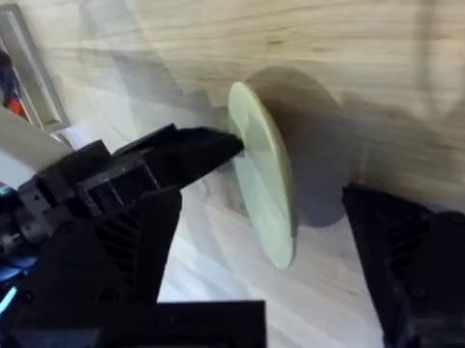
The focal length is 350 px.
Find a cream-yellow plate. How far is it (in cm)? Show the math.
Location: (262, 138)
Opposite edges: (241, 82), (287, 266)
Span in pixels = √((287 - 241)² + (266 - 82)²) = 190 px
Actual span ≈ 10.4 cm
Distance from the camera = focal length · actual span / span in pixels = 350 · 10.4 / 190 = 19.2 cm
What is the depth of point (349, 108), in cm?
18.3
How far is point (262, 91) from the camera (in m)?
0.22
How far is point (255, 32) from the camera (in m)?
0.20
